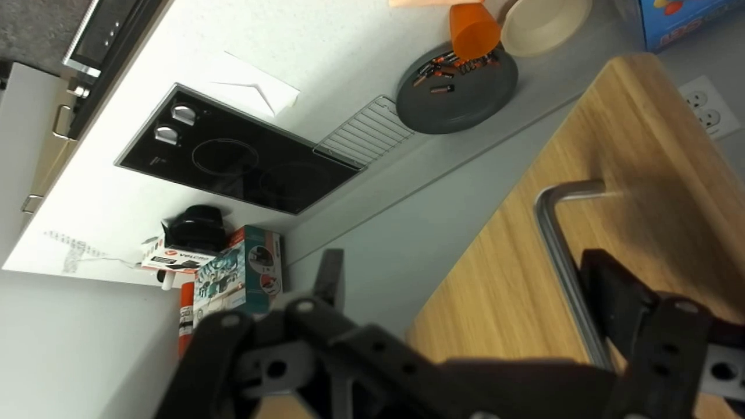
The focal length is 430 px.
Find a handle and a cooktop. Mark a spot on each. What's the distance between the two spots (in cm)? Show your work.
Handle: at (32, 196), depth ≈ 115.0 cm
Cooktop: at (205, 147), depth ≈ 93.5 cm
Gap in the image plane ≈ 56.0 cm
Depth gap = 115.0 - 93.5 = 21.5 cm
Straight-line distance = sqrt(gap in the image plane^2 + depth gap^2) = sqrt(56.0^2 + 21.5^2) = 60.0 cm
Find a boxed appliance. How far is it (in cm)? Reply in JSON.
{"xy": [239, 280], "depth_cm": 122.1}
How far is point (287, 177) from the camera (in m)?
1.091
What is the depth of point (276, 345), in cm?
11.2
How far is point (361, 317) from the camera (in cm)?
111.8
